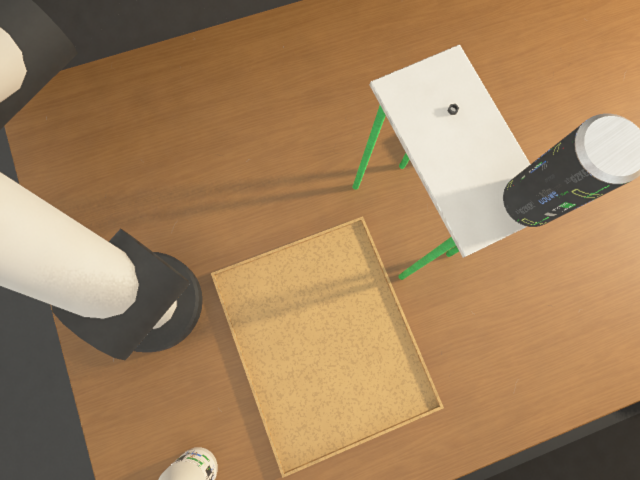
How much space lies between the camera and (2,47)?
0.450 metres

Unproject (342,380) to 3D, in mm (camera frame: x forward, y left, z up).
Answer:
(706, -32, -203)

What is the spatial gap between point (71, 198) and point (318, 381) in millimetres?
466

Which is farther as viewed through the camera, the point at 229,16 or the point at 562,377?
the point at 229,16

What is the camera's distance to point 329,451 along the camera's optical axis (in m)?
0.685

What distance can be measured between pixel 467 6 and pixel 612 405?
687mm

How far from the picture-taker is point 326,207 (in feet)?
2.508

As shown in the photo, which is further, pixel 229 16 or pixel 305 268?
pixel 229 16

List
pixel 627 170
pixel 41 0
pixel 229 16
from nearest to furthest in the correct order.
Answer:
pixel 627 170, pixel 41 0, pixel 229 16

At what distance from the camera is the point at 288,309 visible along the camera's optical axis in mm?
725

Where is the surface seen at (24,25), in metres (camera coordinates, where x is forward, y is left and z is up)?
(0.476, 0.287, 0.209)

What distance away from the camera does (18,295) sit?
1.588 m

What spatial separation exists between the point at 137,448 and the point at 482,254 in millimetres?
577

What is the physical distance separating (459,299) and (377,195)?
0.667 ft

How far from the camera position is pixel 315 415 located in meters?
0.695

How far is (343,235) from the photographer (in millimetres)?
753

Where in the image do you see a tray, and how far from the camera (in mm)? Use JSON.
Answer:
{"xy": [324, 345], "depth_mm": 716}

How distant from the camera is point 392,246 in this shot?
0.756m
